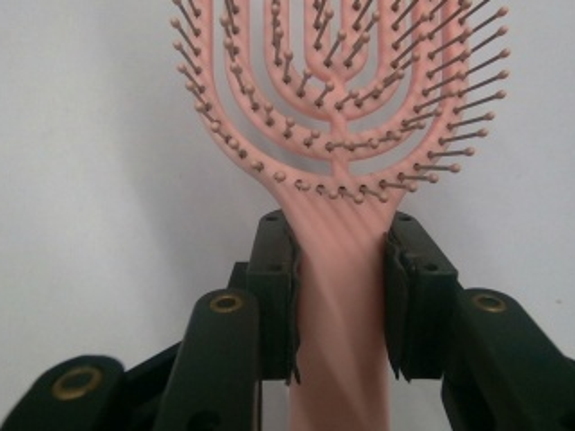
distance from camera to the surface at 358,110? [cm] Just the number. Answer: 8.2
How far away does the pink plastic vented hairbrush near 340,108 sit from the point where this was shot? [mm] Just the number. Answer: 81
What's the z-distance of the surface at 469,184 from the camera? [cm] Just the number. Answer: 16.5
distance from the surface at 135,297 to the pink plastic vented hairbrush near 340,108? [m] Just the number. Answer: 0.097
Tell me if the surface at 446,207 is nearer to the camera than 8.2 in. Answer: Yep.
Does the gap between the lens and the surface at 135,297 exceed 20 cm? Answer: Nope.
